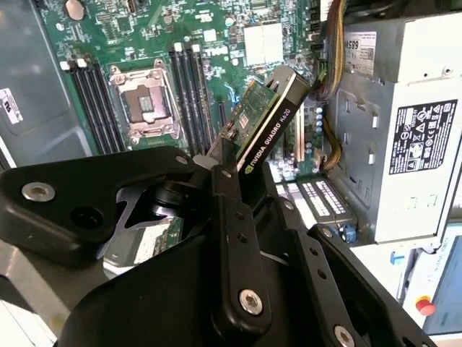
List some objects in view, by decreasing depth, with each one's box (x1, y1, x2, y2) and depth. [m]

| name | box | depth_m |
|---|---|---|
| red emergency stop button | [416, 296, 436, 316] | 0.536 |
| green motherboard | [39, 0, 323, 181] | 0.348 |
| metal computer case | [0, 0, 91, 168] | 0.295 |
| colored cable bundle | [316, 0, 347, 171] | 0.289 |
| silver power supply | [328, 14, 462, 247] | 0.242 |

